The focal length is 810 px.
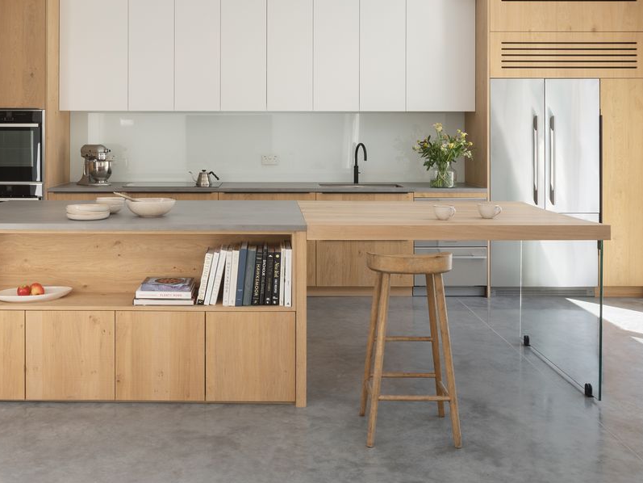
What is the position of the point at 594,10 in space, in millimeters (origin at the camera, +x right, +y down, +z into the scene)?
(2092, -1773, 6319)

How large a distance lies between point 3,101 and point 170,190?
1.45m

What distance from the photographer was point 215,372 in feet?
11.5

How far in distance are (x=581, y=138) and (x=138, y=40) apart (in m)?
3.56

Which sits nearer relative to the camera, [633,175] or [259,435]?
[259,435]

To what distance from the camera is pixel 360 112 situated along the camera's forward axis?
271 inches

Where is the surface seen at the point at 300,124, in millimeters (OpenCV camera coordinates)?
(-185, -1012, 6995)

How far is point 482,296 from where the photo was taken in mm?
6475

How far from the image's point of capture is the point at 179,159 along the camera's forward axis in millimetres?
6951

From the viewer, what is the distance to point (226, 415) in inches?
133

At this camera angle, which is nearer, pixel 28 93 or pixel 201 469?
pixel 201 469

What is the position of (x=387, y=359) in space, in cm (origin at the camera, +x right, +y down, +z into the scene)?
(36, 64, 440)

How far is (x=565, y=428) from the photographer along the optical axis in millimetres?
3306

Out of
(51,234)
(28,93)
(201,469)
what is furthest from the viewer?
(28,93)

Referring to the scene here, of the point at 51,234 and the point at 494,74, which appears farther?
the point at 494,74

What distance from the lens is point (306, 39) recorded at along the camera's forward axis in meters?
6.49

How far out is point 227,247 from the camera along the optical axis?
3.65 m

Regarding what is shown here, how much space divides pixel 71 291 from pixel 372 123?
151 inches

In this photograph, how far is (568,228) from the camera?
11.3 feet

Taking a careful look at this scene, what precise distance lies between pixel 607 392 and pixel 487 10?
3472mm

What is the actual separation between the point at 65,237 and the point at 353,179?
11.6ft

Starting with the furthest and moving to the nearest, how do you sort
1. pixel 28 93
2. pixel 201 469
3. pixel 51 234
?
1. pixel 28 93
2. pixel 51 234
3. pixel 201 469

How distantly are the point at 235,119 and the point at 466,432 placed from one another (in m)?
4.34
